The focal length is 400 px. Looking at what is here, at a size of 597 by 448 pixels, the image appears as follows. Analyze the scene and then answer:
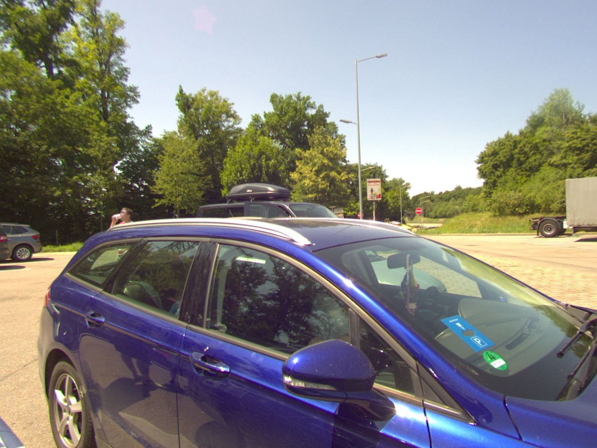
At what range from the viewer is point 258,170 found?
114ft

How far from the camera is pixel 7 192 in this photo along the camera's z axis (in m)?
27.0

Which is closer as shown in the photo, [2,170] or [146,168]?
[2,170]

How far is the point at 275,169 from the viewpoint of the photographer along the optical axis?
36.8 metres

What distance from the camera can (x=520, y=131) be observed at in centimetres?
4906

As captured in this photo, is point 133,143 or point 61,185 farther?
point 133,143

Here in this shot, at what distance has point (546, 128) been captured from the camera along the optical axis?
1714 inches

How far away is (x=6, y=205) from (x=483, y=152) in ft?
161

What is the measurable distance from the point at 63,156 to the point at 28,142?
161 inches

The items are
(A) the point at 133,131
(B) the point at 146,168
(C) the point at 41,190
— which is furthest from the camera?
(A) the point at 133,131

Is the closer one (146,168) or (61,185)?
(61,185)

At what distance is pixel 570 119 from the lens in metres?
41.7

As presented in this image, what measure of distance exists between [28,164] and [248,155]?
16158 mm

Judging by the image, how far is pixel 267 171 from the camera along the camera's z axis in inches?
1379

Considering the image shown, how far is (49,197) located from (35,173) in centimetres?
434

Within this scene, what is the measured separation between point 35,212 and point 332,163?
21.1 metres

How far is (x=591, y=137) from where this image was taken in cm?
3457

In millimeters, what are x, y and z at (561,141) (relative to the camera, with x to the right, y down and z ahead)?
(29579, -9037, 44496)

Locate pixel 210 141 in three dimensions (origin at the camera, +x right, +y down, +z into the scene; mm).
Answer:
(-10540, -9644, 47443)

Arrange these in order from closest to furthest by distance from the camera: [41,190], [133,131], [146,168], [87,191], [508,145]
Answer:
[41,190]
[87,191]
[146,168]
[133,131]
[508,145]

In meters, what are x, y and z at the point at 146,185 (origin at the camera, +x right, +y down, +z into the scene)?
(-14.40, -3.60, 37.57)

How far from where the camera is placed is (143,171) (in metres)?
37.1

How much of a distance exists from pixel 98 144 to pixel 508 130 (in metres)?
44.6
